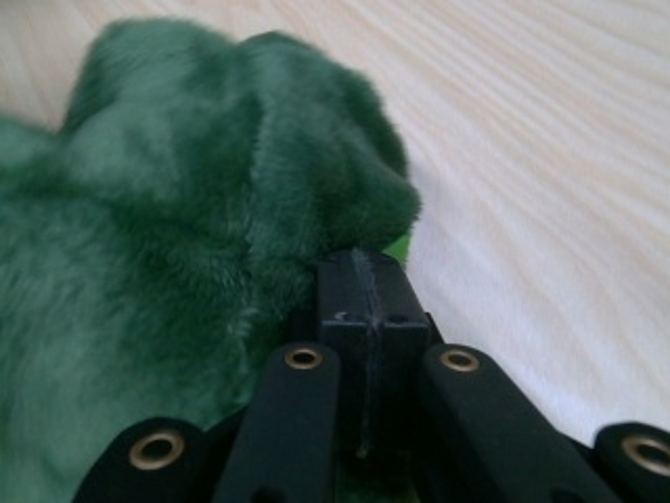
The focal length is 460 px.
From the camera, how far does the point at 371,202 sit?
10.5 cm

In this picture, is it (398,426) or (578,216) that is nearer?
(398,426)

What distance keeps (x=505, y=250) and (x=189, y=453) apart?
0.120 meters

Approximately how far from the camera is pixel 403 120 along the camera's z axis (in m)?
0.176

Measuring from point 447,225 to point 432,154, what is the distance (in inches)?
1.18

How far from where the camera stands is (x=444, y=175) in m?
0.163

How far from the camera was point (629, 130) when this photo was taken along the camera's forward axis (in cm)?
16.5

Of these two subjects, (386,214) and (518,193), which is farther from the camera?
(518,193)

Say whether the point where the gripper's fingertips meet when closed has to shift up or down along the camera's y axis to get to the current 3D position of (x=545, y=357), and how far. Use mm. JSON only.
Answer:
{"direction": "down", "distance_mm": 23}

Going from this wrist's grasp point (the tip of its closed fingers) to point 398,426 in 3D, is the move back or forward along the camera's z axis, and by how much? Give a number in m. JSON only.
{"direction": "back", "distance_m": 0.034}

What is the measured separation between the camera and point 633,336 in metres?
0.133

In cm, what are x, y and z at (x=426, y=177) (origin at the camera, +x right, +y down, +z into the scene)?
(3.2, -2.6, 16.3)

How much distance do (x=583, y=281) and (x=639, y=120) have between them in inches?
2.74

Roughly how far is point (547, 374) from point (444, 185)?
68mm

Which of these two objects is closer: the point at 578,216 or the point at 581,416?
the point at 581,416

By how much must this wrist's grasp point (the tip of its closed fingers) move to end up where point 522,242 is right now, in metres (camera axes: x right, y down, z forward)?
(0.057, -0.009, 0.036)

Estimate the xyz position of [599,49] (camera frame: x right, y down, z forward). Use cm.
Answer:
(10.4, -8.0, 18.4)

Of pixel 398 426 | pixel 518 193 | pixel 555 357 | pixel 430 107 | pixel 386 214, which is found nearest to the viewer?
pixel 398 426

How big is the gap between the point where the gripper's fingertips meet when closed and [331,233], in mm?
16

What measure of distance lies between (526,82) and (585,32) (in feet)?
0.123

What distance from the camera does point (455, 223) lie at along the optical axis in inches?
6.05

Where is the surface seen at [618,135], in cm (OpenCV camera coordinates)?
(9.9, -4.1, 16.5)

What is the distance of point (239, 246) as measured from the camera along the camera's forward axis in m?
0.091

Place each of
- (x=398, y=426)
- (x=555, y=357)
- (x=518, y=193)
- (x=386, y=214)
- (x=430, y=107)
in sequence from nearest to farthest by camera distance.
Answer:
(x=398, y=426) → (x=386, y=214) → (x=555, y=357) → (x=518, y=193) → (x=430, y=107)

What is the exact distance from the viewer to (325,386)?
2.47 inches

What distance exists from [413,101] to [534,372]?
0.108 m

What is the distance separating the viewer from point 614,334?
13.3 cm
